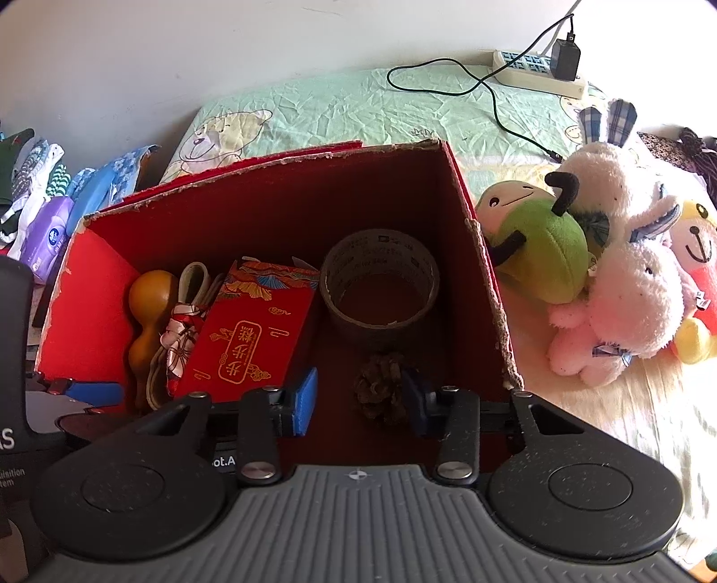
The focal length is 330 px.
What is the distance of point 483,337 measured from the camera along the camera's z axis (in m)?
0.15

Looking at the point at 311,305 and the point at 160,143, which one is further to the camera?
the point at 160,143

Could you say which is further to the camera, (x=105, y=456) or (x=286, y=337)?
(x=286, y=337)

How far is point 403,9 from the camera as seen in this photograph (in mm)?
396

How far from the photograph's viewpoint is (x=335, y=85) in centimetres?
47.8

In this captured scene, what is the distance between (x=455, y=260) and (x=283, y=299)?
0.12 meters

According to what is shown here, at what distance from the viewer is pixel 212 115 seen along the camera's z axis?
0.49m

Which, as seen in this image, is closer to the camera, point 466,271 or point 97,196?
point 466,271

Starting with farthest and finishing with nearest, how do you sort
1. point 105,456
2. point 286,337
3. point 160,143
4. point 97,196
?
point 160,143
point 97,196
point 286,337
point 105,456

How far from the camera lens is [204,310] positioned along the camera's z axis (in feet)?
0.84

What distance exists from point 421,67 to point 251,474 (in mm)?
613

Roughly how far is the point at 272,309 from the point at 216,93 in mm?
514

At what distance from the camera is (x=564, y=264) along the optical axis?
7.07 inches

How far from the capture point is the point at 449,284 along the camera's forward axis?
8.88 inches

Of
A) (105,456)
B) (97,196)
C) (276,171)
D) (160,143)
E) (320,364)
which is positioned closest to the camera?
(105,456)

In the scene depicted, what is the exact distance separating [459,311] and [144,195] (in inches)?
9.33

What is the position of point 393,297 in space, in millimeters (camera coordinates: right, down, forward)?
(29, 6, 282)

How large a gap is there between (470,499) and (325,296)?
0.18 metres

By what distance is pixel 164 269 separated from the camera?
0.921 feet

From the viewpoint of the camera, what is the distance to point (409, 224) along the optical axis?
0.826 ft

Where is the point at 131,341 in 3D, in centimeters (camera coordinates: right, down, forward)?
(-21.6, 4.9, 26.0)

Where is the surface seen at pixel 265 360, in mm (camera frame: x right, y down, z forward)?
(-64, 48, 220)

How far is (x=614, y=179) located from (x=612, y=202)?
1.7cm
